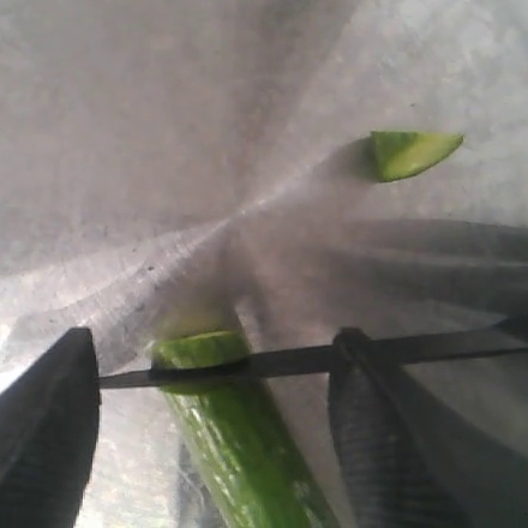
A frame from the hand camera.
Side offset from my fingertips to the plate at (66, 133)? (Unit: cm) Reply in plain English. Answer: The arm's lateral step to align the jaws with the plate at (66, 133) is 4 cm to the left.
2.6 cm forward along the gripper axis — would that still leave it short of the plate at (66, 133)? Reply YES or NO. Answer: YES.
gripper axis vs the vegetable at (229, 432): inside 1.6 cm? Reply YES or NO. Answer: NO.
